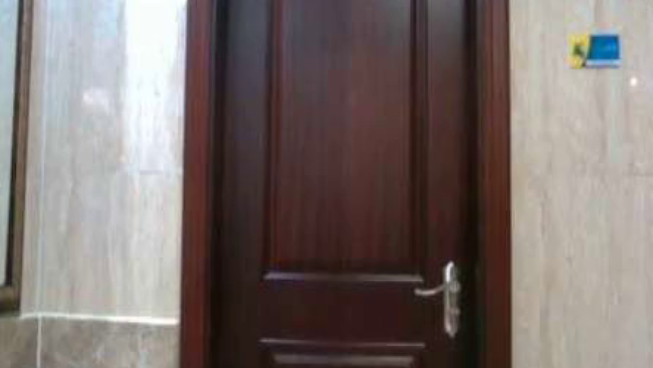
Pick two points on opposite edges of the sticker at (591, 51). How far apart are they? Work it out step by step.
Physical size ≈ 12.4 cm
Edge pixels: (569, 51), (619, 51)
Apparent size = 619 − 569 = 50 px
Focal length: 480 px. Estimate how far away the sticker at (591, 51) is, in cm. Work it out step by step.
Distance = focal length × physical size ÷ apparent size = 480 × 12.4 ÷ 50 = 119.0 cm
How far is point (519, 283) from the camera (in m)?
1.165
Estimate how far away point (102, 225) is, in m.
1.213
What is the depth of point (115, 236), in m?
1.210
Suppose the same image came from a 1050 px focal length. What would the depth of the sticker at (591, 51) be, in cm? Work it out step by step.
Distance = focal length × physical size ÷ apparent size = 1050 × 12.4 ÷ 50 = 260.4 cm
